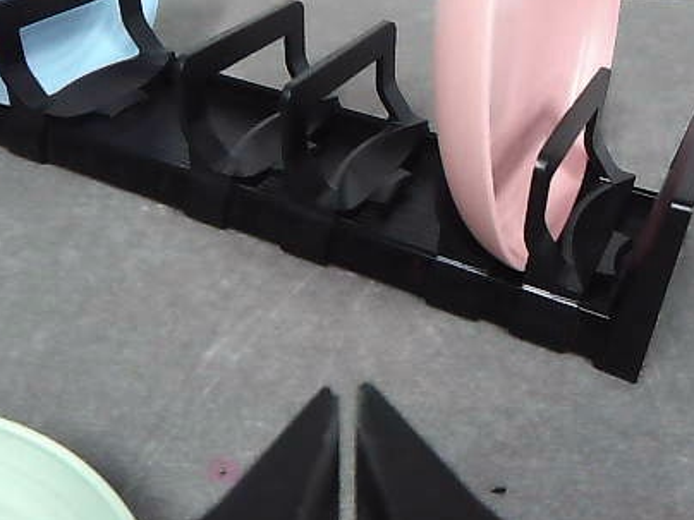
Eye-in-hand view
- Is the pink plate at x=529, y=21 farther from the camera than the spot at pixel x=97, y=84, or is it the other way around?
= spot at pixel x=97, y=84
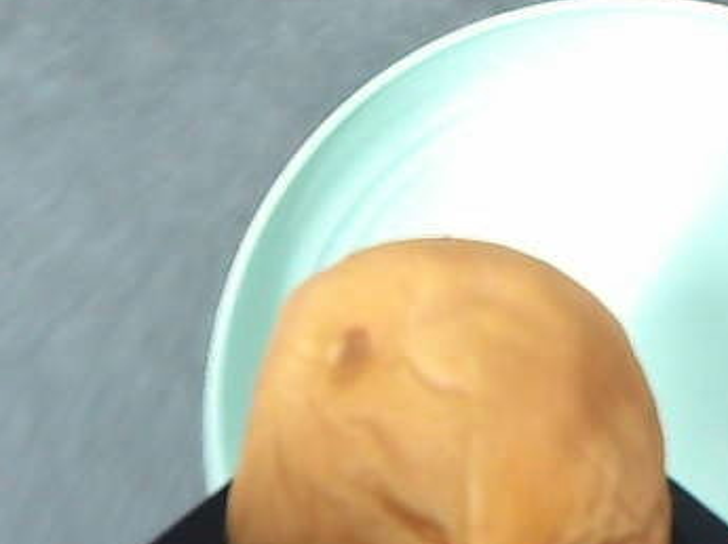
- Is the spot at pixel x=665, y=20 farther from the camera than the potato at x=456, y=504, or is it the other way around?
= spot at pixel x=665, y=20
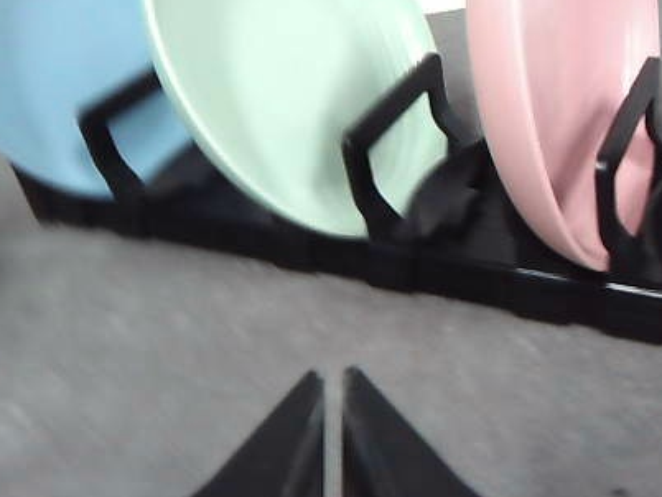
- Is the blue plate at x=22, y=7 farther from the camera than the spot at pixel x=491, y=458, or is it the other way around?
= blue plate at x=22, y=7
